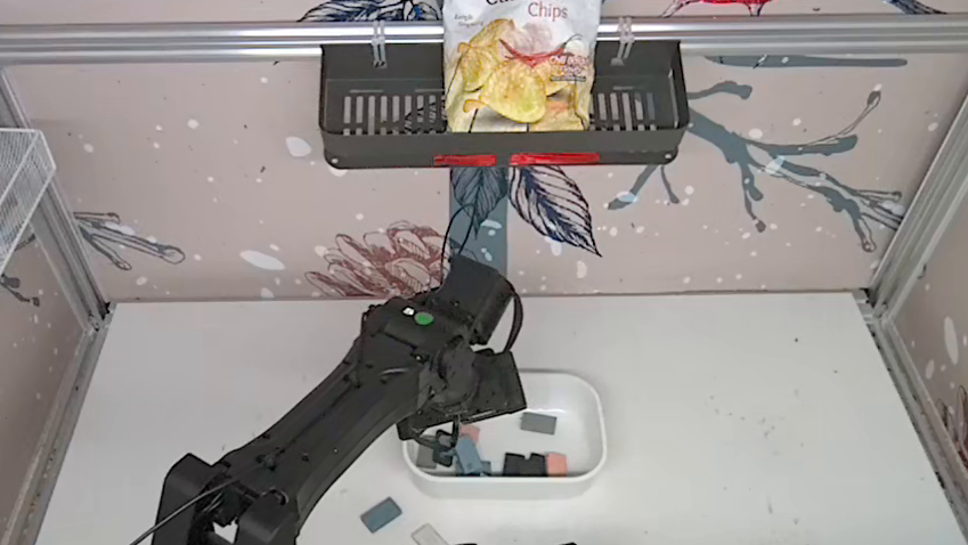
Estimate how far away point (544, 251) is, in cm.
122.9
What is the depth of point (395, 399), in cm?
63.0
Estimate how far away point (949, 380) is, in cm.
113.3
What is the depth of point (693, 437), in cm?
106.8
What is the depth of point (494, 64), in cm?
87.0
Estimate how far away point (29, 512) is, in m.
1.072
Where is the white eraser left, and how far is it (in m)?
(425, 536), 0.978 m
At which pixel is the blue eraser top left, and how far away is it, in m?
(382, 512), 0.999 m
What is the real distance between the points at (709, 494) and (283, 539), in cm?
65.6
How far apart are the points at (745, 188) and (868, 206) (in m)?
0.188
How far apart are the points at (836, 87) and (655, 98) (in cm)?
27.0
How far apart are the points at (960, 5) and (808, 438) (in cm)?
53.7
